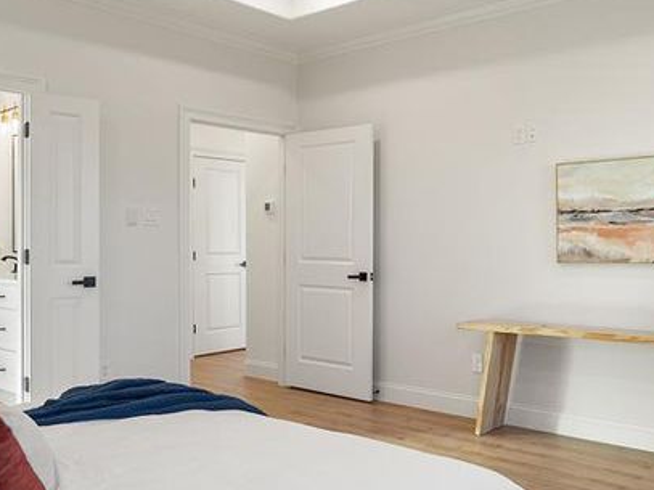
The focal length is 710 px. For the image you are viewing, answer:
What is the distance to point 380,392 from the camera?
531cm

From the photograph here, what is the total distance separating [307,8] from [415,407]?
2.88 meters

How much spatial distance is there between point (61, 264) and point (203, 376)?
7.62 feet

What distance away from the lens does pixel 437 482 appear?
1.57m

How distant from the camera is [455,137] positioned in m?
4.81

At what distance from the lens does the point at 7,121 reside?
6360 mm

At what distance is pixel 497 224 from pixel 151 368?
2.55 m

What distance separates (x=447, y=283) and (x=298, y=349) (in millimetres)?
1509

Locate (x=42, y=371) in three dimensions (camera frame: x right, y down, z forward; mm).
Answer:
(-1632, 743, 4422)

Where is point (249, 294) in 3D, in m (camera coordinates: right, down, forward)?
(-0.67, 0.45, 6.62)

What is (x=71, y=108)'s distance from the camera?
4539mm

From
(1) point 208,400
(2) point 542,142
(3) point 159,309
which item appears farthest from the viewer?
(3) point 159,309

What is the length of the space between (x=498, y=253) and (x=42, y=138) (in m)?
2.88

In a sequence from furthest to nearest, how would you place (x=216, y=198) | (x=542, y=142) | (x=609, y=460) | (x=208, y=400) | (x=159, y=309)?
(x=216, y=198) > (x=159, y=309) > (x=542, y=142) > (x=609, y=460) > (x=208, y=400)

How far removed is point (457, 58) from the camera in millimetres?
4811

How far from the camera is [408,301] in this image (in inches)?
202

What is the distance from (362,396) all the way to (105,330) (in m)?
1.83

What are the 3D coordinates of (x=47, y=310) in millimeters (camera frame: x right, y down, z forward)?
(-1614, 387, 4444)

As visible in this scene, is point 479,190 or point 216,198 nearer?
point 479,190

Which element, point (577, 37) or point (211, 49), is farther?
point (211, 49)

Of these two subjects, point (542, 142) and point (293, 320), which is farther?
point (293, 320)

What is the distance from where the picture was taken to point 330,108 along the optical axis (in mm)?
5681

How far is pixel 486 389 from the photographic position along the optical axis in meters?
4.26
